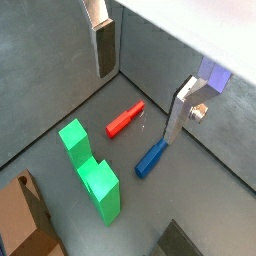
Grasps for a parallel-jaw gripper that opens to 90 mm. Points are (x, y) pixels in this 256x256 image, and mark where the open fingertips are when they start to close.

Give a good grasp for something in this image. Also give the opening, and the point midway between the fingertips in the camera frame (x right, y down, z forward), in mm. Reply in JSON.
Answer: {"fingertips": [[88, 208], [119, 175]], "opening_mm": 53, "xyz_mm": [-28, 64, 214]}

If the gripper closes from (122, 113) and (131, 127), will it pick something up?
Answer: Yes

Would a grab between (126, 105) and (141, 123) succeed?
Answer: Yes

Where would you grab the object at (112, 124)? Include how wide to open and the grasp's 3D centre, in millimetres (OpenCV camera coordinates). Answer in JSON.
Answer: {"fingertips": [[118, 109], [136, 132]], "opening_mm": 65, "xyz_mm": [4, -15, 355]}

